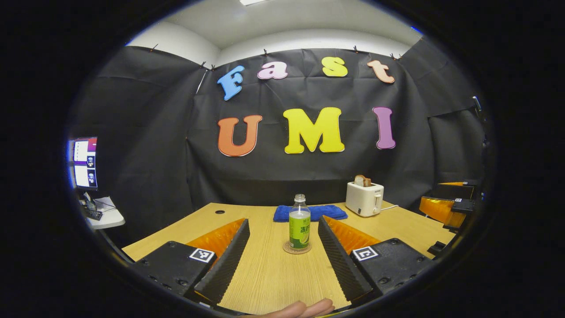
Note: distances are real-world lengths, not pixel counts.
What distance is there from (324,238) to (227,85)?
1181 mm

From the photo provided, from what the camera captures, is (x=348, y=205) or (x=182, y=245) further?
(x=348, y=205)

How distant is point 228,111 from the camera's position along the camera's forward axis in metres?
0.868

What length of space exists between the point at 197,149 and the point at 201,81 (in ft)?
2.401

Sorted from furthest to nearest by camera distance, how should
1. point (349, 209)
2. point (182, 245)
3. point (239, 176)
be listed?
point (239, 176), point (349, 209), point (182, 245)

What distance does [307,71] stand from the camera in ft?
2.574

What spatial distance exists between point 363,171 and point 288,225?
53.5 centimetres

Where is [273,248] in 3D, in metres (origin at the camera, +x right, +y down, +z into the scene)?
(-0.028, 0.290, 0.344)

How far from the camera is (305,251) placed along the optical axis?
0.318 meters

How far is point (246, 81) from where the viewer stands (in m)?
0.861

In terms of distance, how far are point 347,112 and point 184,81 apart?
1248 millimetres

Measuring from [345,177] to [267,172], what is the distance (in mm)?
440

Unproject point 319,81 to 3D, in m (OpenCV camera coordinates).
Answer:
(0.242, -0.601, 0.766)

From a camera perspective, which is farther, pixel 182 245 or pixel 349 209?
pixel 349 209

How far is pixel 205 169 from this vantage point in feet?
2.777

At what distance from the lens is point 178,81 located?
2.277ft

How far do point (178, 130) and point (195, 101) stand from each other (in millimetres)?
299

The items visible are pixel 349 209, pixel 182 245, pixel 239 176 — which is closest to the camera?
pixel 182 245

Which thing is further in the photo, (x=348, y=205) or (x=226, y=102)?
(x=226, y=102)

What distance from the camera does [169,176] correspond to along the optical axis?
0.698m

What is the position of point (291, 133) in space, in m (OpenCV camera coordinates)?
(0.048, -0.182, 0.779)

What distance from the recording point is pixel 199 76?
0.868 metres

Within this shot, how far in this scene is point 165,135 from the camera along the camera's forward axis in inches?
26.82
